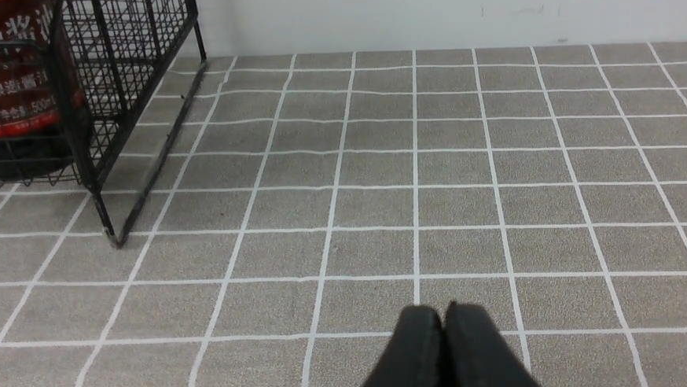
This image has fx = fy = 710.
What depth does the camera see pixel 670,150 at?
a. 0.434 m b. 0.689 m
a. 0.434 m
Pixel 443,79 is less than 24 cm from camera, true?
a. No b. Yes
a. No
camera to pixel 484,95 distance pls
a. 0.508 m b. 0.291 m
a. 0.508 m
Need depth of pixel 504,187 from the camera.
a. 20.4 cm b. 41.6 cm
b. 41.6 cm
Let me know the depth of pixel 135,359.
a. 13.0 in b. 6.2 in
a. 13.0 in
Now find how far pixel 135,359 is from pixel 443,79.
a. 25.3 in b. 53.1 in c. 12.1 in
c. 12.1 in
